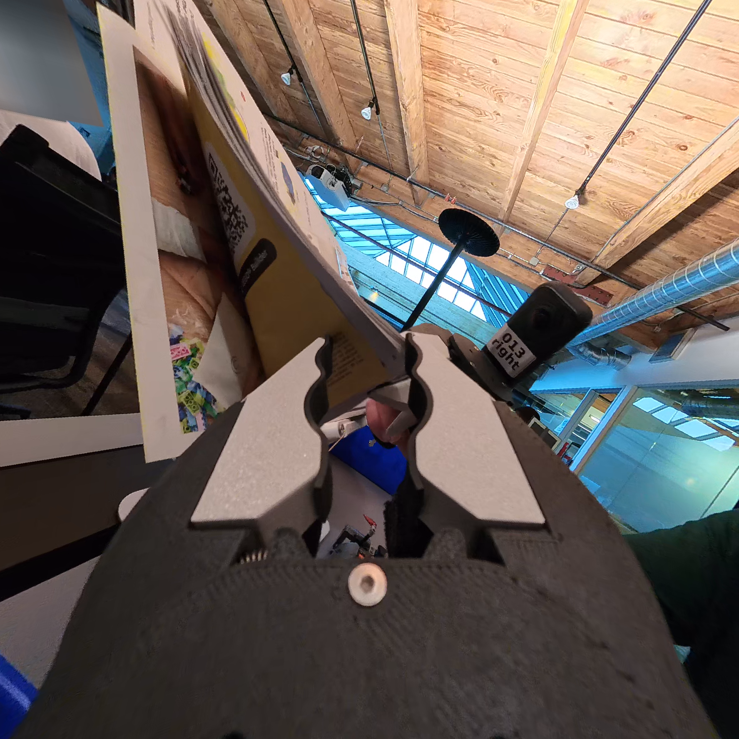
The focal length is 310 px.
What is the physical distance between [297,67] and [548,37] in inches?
124.27

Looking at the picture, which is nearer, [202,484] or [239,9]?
[202,484]

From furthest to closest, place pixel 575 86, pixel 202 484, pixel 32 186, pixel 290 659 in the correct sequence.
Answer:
pixel 575 86 → pixel 32 186 → pixel 202 484 → pixel 290 659

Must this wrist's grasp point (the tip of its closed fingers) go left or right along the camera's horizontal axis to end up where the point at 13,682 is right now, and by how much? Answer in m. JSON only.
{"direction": "left", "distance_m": 0.110}

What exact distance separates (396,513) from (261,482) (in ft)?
0.785

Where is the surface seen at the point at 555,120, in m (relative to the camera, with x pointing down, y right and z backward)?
(-2.121, 1.583, -2.642)

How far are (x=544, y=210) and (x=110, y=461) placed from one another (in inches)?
178.91

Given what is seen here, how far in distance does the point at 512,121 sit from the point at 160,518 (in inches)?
153.63

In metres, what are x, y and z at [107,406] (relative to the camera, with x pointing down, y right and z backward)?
(0.174, -1.227, -1.454)

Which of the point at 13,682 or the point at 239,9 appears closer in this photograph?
the point at 13,682

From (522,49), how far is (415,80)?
3.286 ft

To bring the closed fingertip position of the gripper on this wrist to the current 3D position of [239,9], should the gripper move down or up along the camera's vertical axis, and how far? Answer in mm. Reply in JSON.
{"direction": "up", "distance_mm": 4135}

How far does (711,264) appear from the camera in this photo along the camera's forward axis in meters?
2.050

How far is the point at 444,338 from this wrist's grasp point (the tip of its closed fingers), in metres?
0.121

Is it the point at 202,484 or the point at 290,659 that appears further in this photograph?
the point at 202,484

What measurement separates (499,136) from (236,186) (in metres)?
3.953

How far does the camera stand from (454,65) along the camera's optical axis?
2.707 m

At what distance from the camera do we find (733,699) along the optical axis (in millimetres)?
286

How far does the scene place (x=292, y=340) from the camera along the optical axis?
0.160 m

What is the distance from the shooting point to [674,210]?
95.59 inches

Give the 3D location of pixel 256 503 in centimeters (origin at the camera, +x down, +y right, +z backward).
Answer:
(2.8, -2.4, -6.5)

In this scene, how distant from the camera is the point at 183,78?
156mm

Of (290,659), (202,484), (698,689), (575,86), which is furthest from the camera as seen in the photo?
(575,86)

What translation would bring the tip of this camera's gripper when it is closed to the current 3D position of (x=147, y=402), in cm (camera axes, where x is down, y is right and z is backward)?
(2.7, -7.9, 4.2)

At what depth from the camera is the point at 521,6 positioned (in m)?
2.074

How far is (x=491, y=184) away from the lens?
12.408 ft

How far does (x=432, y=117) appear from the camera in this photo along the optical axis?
338.7 centimetres
